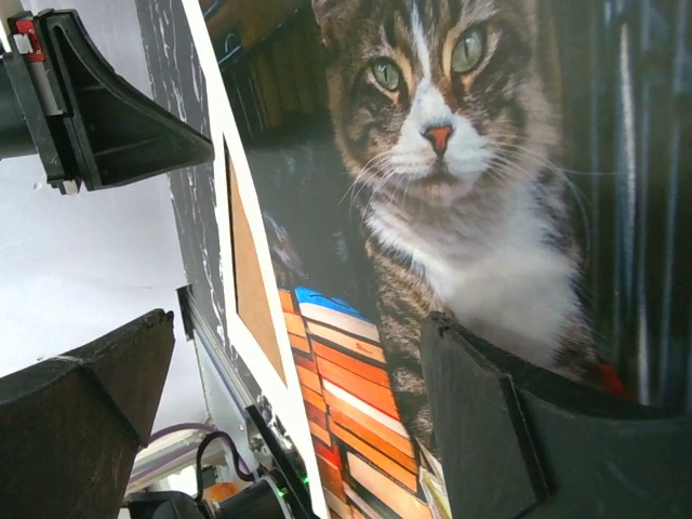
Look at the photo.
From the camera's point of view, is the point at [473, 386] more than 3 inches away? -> Yes
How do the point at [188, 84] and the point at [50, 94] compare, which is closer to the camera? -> point at [50, 94]
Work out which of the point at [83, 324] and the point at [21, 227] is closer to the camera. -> point at [21, 227]
